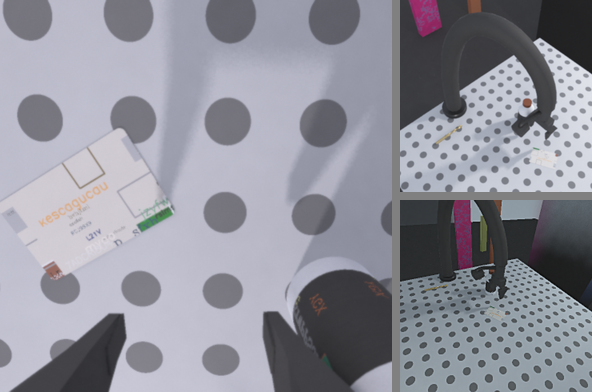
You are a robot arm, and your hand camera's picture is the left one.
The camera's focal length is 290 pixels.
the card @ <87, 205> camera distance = 16 cm
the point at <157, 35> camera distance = 14 cm
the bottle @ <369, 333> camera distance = 10 cm
